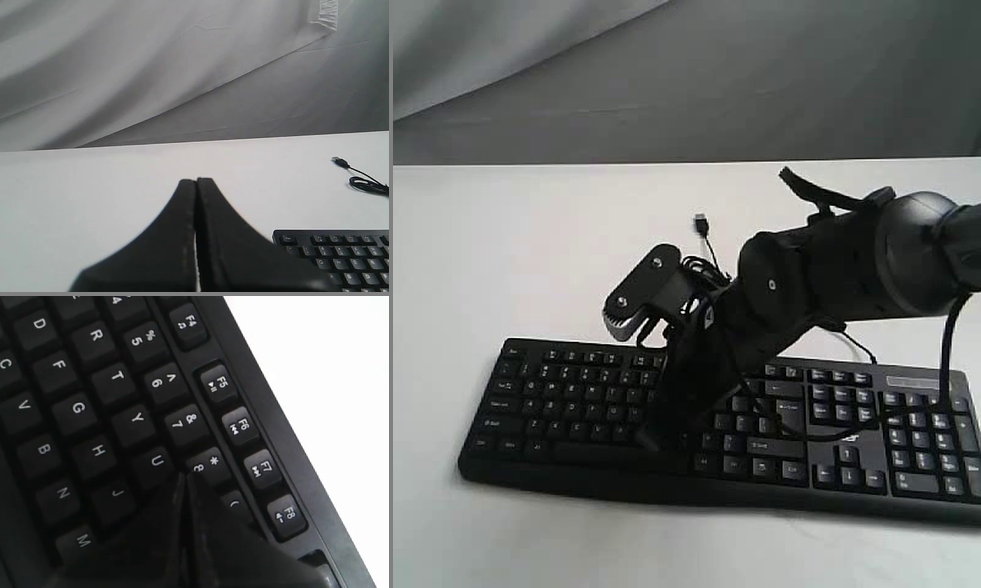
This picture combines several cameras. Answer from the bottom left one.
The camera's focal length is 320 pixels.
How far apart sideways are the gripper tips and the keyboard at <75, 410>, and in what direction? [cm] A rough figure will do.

left 4 centimetres

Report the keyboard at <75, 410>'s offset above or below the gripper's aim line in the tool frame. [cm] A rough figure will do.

up 3 centimetres

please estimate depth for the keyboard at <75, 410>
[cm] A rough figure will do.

13 centimetres

